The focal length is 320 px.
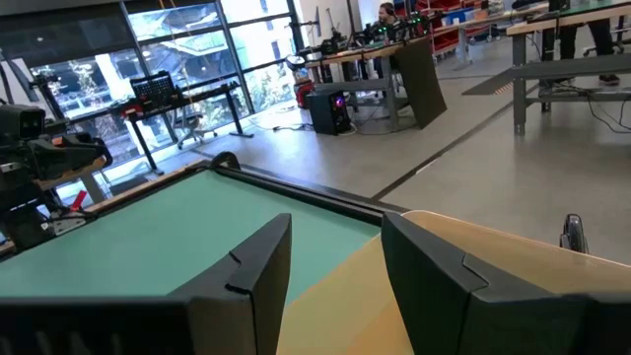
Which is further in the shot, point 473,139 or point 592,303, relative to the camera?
point 473,139

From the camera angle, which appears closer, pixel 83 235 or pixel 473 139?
pixel 83 235

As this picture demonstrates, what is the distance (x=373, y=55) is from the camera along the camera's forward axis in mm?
2606

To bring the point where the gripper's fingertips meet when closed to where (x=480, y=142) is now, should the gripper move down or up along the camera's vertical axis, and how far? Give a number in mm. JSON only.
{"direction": "up", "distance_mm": 280}

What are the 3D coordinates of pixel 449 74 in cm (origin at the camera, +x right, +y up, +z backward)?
(181.8, 138.7, -429.6)

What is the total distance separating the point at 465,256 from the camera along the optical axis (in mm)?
75

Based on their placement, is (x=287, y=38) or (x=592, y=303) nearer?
(x=592, y=303)

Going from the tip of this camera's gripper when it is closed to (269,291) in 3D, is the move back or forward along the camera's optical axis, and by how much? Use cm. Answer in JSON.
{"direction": "back", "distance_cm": 3.8}

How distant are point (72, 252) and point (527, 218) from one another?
1759mm

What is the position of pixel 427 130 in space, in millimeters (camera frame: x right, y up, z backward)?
(1002, 415, -2830)

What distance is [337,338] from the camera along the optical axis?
0.819 ft

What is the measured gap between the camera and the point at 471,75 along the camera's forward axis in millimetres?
3990

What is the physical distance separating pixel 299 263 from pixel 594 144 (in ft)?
7.871

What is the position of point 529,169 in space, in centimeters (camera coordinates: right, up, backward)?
(129.6, 5.2, -190.9)

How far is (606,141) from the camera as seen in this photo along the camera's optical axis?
77.87 inches

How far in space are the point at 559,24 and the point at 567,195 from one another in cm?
93.8

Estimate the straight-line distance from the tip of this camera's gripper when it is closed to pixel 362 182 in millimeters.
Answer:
2144

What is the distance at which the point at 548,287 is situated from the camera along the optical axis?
23.4cm

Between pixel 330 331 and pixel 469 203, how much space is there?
1714mm

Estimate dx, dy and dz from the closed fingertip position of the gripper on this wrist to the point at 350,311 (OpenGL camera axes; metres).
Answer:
(0.021, -0.094, -0.162)

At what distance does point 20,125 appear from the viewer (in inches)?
16.73

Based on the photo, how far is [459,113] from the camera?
9.892 ft

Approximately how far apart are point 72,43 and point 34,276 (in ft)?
12.842

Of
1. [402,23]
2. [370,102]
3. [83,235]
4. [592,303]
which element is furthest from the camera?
[370,102]

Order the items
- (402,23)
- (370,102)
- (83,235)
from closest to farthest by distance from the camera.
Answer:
(83,235) < (402,23) < (370,102)

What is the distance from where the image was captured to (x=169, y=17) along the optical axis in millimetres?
3873

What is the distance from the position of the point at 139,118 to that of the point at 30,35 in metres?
1.288
